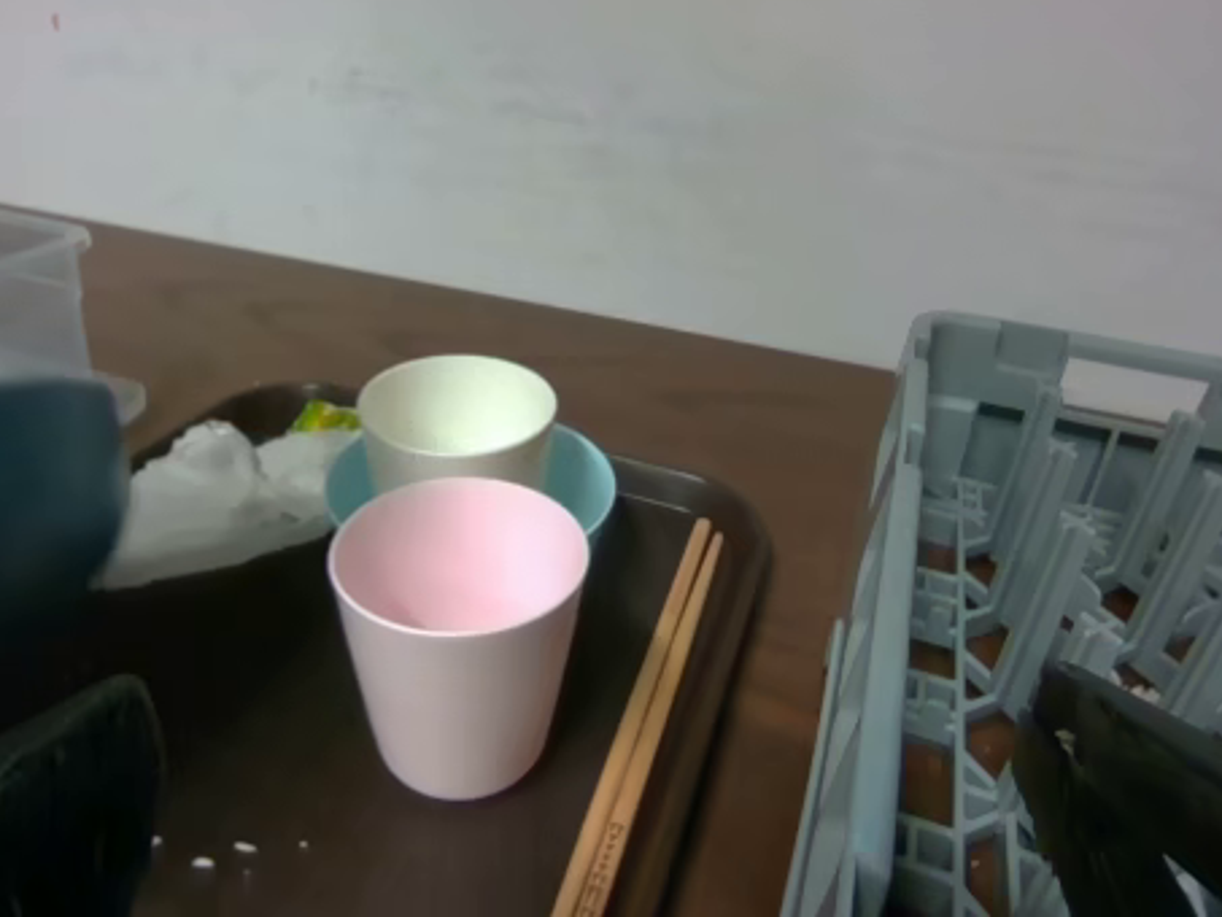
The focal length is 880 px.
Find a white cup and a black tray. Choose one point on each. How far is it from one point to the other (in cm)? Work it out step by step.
White cup: pixel (459, 408), depth ≈ 35.7 cm
Black tray: pixel (225, 635), depth ≈ 34.1 cm
Difference in the image plane ≈ 12.6 cm
Depth difference = 35.7 − 34.1 = 1.6 cm
Total distance = √(difference in the image plane² + depth difference²) = √(12.6² + 1.6²) = 12.7 cm
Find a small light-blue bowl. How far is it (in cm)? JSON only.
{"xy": [578, 486], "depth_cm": 37.4}
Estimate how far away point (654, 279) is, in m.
0.631
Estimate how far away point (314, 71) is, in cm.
65.0
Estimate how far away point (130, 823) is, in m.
0.090
